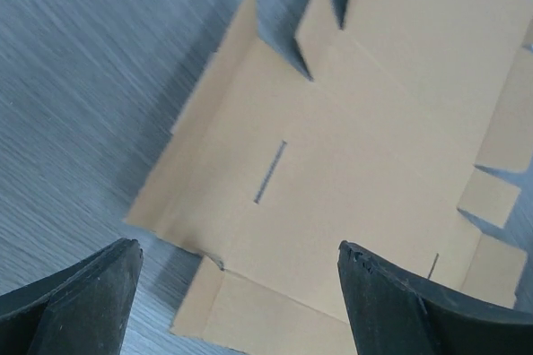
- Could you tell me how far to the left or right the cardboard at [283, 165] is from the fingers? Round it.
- 4 cm right
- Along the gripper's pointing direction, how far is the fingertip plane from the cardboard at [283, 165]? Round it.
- roughly 14 cm
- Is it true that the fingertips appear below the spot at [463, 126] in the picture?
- yes
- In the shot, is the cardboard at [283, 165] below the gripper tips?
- no
